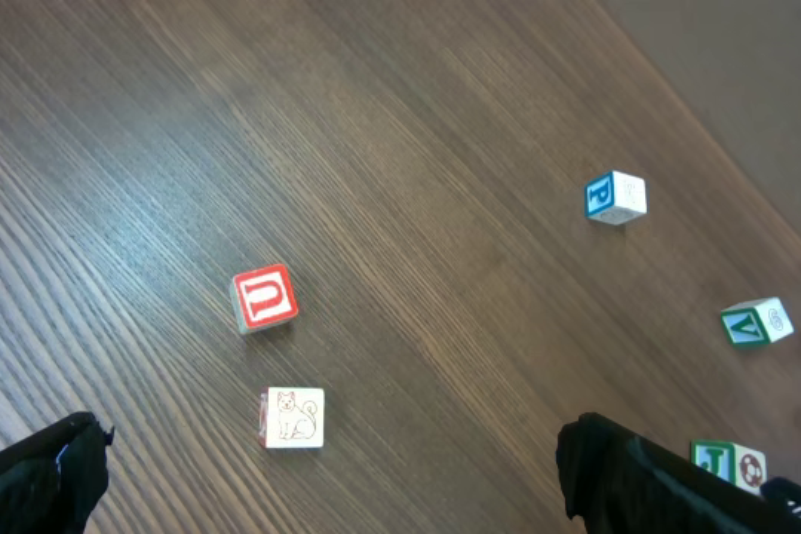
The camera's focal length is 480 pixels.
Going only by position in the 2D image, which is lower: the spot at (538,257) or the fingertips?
The fingertips are lower in the 2D image.

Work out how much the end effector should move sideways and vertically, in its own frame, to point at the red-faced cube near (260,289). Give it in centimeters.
Move the gripper 4.4 cm left and 5.3 cm down.

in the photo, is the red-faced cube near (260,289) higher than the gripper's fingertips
Yes.

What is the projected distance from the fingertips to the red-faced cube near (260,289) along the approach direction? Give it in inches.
6.3 in in the pointing direction.

